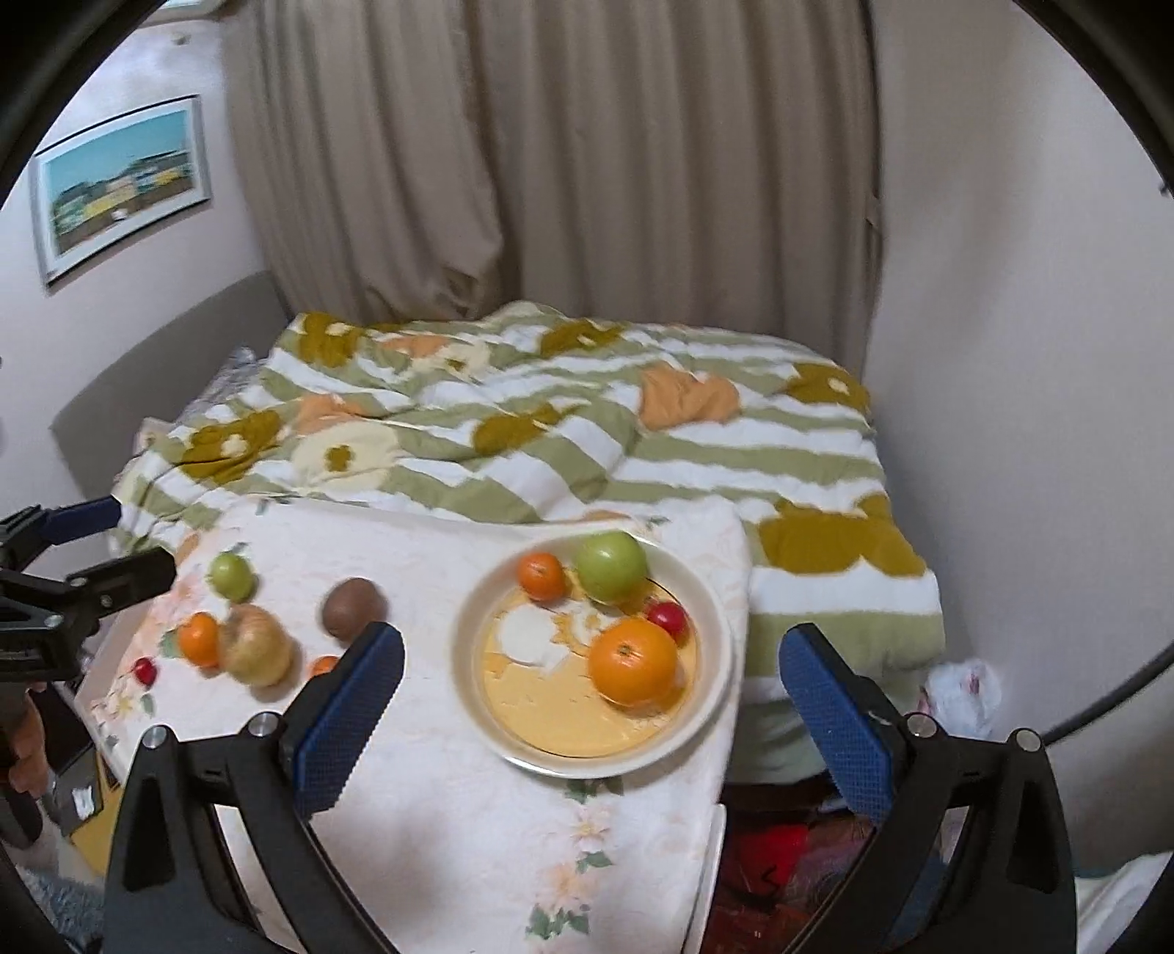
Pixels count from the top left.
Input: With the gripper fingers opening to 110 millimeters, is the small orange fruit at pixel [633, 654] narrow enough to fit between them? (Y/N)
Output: Y
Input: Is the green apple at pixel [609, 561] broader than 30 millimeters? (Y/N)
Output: Y
